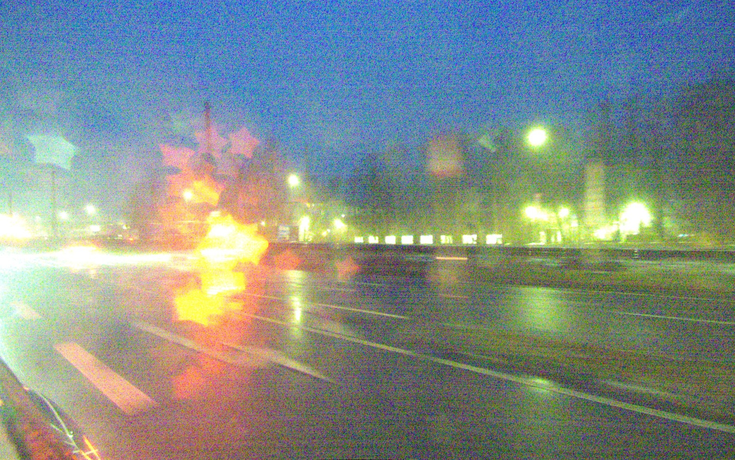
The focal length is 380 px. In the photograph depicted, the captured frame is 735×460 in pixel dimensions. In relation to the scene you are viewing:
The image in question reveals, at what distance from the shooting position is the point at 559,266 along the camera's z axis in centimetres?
1294

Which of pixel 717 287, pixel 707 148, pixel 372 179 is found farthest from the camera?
pixel 372 179

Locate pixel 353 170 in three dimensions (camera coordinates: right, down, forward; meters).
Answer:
(-1.22, -8.49, 57.13)

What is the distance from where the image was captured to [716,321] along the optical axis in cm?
649

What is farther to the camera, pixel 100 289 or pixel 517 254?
pixel 517 254

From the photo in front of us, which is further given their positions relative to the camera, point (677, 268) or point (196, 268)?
point (196, 268)

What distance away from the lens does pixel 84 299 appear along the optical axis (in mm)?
10105

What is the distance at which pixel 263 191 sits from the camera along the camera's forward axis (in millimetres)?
75293

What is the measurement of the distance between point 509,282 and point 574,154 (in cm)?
4371

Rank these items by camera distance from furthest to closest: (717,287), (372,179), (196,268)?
(372,179)
(196,268)
(717,287)

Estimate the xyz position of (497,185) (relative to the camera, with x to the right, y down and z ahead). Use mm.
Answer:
(17954, -5551, 50495)

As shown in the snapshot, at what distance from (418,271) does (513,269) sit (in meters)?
3.26

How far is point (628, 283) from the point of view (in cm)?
1005

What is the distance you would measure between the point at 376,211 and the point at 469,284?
4413cm

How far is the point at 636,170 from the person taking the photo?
145 ft

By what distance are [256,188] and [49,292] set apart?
63475 mm

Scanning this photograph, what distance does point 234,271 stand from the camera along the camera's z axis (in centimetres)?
1686

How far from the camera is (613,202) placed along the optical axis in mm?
45569

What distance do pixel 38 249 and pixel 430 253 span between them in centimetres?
5958

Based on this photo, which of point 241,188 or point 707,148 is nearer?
point 707,148

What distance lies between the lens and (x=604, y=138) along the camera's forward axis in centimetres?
4385

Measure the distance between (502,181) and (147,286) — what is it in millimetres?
42043

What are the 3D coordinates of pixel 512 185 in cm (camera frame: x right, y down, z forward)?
(1740, -482, 4419)
